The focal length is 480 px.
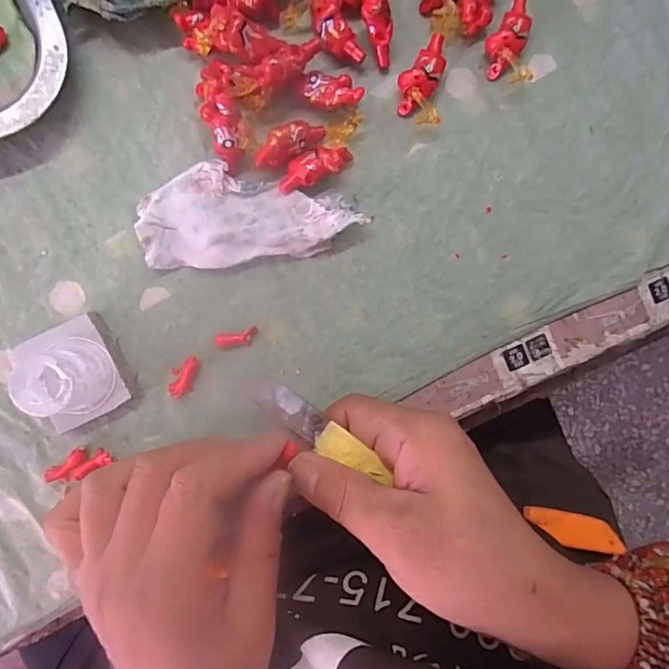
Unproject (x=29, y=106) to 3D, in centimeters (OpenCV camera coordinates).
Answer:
(-14.4, -10.7, 23.0)

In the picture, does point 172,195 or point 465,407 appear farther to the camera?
point 465,407

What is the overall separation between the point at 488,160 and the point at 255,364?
6.81 inches

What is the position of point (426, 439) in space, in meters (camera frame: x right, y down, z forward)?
(0.040, 0.046, 0.210)

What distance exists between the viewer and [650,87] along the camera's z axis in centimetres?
27.7

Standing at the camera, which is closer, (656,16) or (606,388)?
(656,16)

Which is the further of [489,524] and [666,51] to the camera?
[666,51]

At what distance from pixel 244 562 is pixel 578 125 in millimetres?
288

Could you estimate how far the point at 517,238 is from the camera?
275 millimetres

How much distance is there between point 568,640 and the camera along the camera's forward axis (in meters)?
0.19

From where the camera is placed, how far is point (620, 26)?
275 mm

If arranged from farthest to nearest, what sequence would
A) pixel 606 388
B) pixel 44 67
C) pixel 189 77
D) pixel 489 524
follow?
pixel 606 388 → pixel 189 77 → pixel 44 67 → pixel 489 524

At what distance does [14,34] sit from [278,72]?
0.439 feet

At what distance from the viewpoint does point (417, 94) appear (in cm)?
25.4

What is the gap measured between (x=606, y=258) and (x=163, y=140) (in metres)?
0.26

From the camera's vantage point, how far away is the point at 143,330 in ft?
0.85

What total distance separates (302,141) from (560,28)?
16.2 centimetres

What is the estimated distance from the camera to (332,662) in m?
0.20

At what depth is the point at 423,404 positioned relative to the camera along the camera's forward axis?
0.908 feet

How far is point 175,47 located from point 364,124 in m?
0.11

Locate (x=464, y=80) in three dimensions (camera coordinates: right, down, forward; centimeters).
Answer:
(7.2, -14.1, 27.0)

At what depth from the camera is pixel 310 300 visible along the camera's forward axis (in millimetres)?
267

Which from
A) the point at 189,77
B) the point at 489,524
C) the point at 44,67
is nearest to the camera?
the point at 489,524
